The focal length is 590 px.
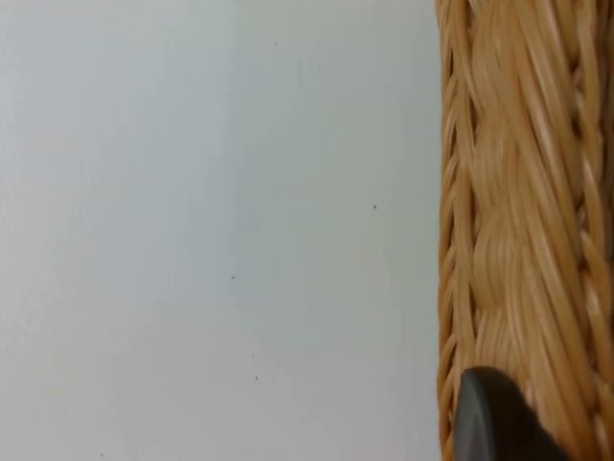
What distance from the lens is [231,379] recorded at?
0.597 ft

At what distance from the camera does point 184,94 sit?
7.56 inches

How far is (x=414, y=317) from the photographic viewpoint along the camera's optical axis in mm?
195

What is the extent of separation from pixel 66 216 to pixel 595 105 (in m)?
0.14

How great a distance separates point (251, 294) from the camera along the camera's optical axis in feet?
0.61

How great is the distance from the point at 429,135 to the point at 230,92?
2.73 inches

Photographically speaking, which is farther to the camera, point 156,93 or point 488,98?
point 156,93

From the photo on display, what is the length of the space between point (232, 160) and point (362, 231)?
0.05 m

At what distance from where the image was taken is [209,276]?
18.5 cm

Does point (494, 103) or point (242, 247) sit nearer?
point (494, 103)

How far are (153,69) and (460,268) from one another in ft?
0.39

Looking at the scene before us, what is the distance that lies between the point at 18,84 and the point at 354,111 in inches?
4.20

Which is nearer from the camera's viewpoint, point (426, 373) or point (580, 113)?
point (580, 113)

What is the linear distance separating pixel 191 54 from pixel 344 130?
0.185 feet

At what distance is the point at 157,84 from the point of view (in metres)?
0.19

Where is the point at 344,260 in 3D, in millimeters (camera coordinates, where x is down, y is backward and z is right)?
(7, -195, 11)

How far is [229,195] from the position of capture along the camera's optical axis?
7.50 inches

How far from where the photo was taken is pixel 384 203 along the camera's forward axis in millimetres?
200

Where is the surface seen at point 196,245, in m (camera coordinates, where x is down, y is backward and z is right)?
(0.001, -0.186, -0.036)

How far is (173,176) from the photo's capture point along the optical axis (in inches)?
7.37

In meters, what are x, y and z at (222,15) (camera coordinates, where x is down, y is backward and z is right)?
(-0.076, -0.199, -0.030)
